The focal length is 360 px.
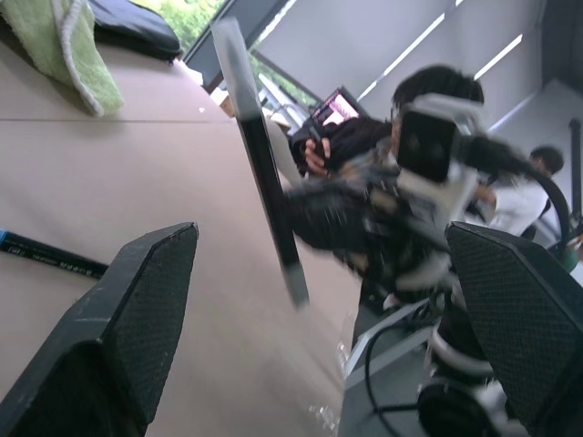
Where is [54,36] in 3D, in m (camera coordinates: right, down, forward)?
(-0.233, -0.180, 0.347)

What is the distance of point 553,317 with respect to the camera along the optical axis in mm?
62

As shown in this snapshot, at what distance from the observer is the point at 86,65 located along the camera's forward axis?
1.205ft

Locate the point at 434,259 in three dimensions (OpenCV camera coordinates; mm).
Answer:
(89, 25, 225)

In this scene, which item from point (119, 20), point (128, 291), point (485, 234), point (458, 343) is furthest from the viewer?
point (119, 20)

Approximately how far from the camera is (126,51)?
1.791 ft

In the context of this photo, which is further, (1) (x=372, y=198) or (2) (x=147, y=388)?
(1) (x=372, y=198)

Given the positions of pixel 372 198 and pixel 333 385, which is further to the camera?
pixel 333 385

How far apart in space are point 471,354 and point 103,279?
314mm

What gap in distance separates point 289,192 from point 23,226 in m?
0.167

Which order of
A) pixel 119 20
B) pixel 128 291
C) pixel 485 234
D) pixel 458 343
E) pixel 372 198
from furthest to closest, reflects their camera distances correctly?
pixel 119 20, pixel 458 343, pixel 372 198, pixel 485 234, pixel 128 291

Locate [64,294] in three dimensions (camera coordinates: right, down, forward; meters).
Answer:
(-0.134, 0.044, 0.209)

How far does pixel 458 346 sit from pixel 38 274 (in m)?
0.315

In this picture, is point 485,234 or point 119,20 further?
point 119,20

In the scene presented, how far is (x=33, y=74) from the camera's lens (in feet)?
1.121

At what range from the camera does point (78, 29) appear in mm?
370

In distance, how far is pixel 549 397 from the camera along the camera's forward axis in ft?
0.204

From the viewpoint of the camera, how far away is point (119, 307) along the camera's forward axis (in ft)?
0.199

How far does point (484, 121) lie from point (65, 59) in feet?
1.214

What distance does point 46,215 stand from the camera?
239 millimetres

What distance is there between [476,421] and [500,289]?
0.289m

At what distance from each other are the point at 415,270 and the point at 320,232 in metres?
0.070

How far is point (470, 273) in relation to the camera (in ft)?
0.298
